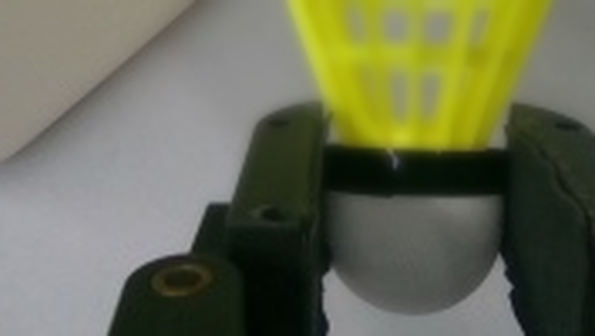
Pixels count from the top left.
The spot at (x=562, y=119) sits 9.4 cm from the camera.
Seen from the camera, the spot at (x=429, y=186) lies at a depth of 9.0 cm.
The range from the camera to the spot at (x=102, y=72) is 18.7 cm.
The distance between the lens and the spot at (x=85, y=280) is 18.8 cm.
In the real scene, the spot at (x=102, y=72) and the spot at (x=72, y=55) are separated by 1.3 cm, point to point.
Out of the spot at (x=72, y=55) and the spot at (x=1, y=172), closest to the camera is the spot at (x=72, y=55).
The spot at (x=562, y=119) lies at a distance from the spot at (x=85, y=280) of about 13.3 cm.
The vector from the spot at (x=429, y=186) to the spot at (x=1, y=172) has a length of 14.9 cm.
